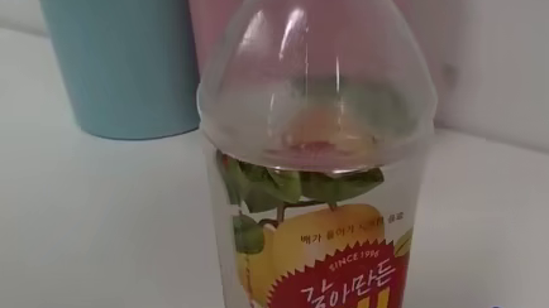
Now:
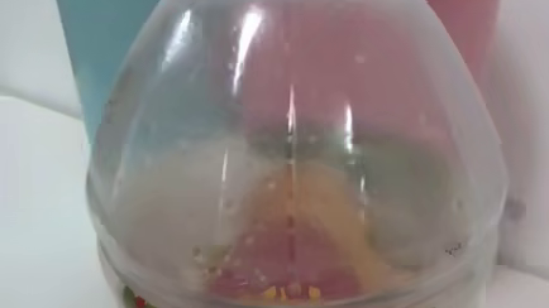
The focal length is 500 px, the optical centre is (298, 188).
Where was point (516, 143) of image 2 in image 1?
[447, 7]
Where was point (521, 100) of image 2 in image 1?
out of view
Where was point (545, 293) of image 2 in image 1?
[476, 145]
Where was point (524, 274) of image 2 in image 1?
[458, 133]
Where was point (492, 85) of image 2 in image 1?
out of view
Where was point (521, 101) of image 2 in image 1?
out of view
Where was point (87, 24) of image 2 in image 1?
out of view
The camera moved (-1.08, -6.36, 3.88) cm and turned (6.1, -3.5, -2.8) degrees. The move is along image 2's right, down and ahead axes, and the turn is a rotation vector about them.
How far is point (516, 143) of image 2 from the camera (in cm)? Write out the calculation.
Same point in image 1: (447, 7)
Lens distortion: small
Without the rotation = (447, 7) rotated by (-6.1, 3.5, 2.8) degrees = (483, 70)
Shift in y = 70 - 143 = -73 px
Pixels from centre = 70 - 188 = -118 px
Depth = (focal length * move down - pixels from centre * move ahead) / shift = (500 * (-6.36) - (-118) * 3.88) / (-73) = (-3180 - (-457.84)) / (-73) = -2722.16 / (-73) = 37.3 cm
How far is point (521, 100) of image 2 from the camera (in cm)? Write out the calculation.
Same point in image 1: out of view, so can't triangulate
Depth ≈ 35.4 cm
